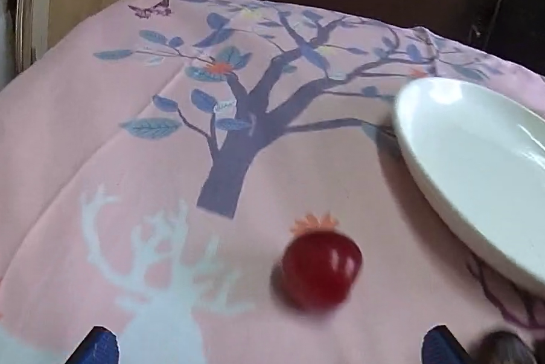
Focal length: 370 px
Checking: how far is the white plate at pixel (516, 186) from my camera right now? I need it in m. roughly 0.267 m
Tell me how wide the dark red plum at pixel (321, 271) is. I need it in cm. roughly 3.6 cm
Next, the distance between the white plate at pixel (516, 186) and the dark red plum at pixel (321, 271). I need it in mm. roughly 220 mm
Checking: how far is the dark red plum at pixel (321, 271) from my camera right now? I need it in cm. roughly 16.9 cm
